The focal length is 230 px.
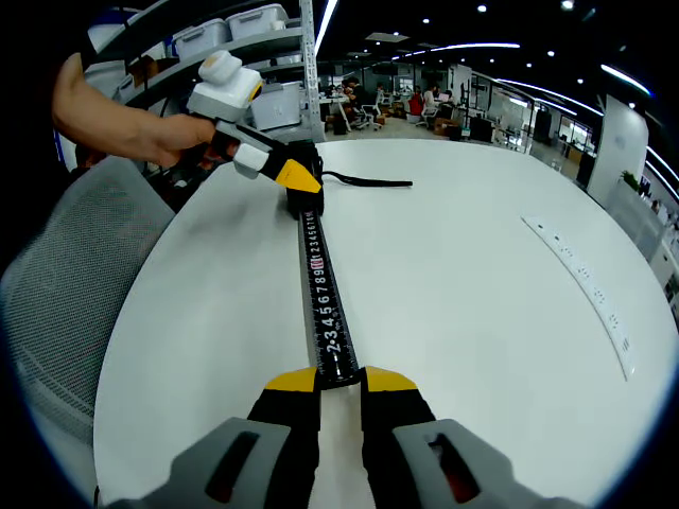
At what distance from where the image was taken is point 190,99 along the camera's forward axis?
0.478 ft

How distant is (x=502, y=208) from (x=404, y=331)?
0.898ft

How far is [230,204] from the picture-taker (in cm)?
32.6

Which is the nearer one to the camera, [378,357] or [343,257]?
[378,357]

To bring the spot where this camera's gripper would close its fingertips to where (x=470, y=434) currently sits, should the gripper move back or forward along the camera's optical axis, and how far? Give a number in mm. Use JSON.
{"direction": "back", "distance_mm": 79}

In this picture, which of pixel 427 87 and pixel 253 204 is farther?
pixel 427 87

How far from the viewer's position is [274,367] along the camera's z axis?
140mm

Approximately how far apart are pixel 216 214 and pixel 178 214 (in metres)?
0.113

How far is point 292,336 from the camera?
0.158 metres

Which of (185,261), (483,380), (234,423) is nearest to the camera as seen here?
(234,423)

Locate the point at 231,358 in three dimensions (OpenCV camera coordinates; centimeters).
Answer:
(-8.4, 7.3, 14.3)

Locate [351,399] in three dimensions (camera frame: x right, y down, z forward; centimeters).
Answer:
(0.5, 8.6, 12.3)

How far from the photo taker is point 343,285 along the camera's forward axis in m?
0.191

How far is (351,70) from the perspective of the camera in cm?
398.0

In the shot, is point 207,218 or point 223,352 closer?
point 223,352

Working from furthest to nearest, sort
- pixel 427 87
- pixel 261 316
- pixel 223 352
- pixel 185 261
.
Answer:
pixel 427 87 → pixel 185 261 → pixel 261 316 → pixel 223 352

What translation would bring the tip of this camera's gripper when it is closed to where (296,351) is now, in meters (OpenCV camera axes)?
(-0.038, 0.002, 0.024)

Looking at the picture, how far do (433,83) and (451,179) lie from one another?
6047 mm

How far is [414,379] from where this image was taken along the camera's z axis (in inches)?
5.09

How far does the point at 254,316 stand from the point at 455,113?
5.270 metres

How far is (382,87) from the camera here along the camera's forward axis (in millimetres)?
4271

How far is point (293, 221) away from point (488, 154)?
61.1 cm

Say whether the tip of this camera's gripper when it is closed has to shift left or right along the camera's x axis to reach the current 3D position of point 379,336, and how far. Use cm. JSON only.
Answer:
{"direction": "right", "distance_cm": 2.2}

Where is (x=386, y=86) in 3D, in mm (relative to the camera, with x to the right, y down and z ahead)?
(1075, -4398, 4257)

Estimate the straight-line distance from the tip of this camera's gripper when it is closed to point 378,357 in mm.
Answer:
27

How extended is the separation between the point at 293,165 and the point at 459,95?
19.424ft

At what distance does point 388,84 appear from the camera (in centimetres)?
420.4
